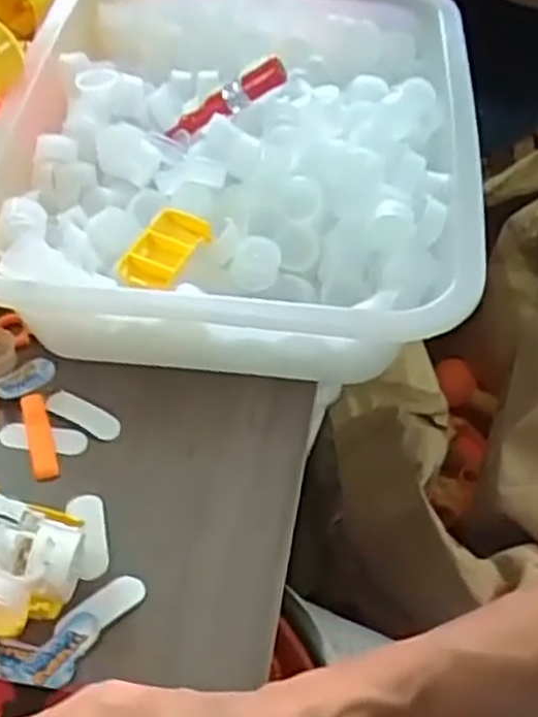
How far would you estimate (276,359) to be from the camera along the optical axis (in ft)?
1.574

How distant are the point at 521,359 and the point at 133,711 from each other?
552 mm

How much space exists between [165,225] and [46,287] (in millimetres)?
92

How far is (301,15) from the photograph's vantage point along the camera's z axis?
0.657 m

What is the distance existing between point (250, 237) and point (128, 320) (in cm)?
9.2

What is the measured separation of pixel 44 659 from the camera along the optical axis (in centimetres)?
38.5

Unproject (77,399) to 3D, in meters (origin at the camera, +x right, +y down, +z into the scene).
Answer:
(-0.115, 0.025, 0.491)

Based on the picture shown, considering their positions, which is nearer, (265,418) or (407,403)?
(265,418)

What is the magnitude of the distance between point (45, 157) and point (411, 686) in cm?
40.2

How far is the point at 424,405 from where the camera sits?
2.366ft

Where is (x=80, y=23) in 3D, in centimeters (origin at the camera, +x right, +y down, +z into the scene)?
(-13.7, -24.0, 61.8)

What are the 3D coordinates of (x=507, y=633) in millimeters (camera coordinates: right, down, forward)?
(95, 110, 324)

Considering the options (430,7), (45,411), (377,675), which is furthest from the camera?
(430,7)

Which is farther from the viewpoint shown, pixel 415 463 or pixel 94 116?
pixel 415 463

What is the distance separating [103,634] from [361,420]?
0.385 meters

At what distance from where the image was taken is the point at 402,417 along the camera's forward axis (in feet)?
2.313

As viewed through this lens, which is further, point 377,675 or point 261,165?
point 261,165

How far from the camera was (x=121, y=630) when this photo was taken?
398 millimetres

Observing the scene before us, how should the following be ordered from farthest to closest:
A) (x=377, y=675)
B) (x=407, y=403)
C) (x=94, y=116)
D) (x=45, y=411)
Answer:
1. (x=407, y=403)
2. (x=94, y=116)
3. (x=45, y=411)
4. (x=377, y=675)

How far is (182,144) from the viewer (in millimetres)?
576

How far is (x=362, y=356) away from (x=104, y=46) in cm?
34.6

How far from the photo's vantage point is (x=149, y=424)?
1.598 ft

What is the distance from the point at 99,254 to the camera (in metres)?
0.496
